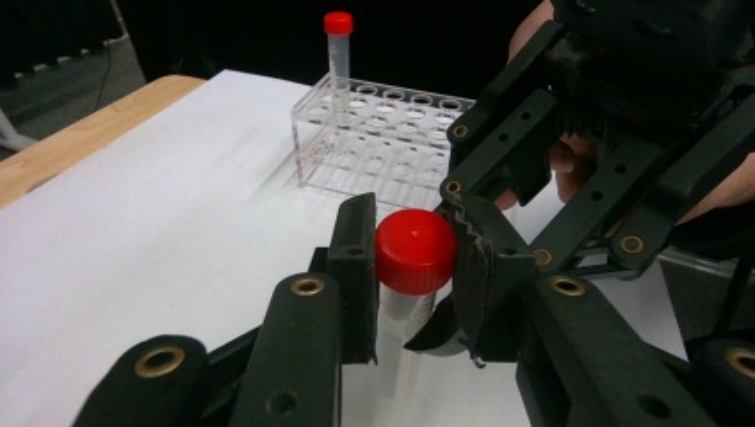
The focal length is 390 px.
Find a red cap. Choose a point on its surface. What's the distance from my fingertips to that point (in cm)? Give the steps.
Where the fingertips would meet: at (410, 239), depth ≈ 11.4 cm
Red cap: at (415, 242), depth ≈ 8.7 cm
Ahead = object depth − fingertip depth = 8.7 − 11.4 = -2.7 cm
Right of the fingertips ≈ -0.1 cm
Down from the fingertips ≈ -0.1 cm
Total distance = √(ahead² + right² + down²) = √((-2.7)² + (-0.1)² + (-0.1)²) = 2.7 cm
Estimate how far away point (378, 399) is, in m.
0.209
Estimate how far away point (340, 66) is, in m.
0.316
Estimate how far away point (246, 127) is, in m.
0.412
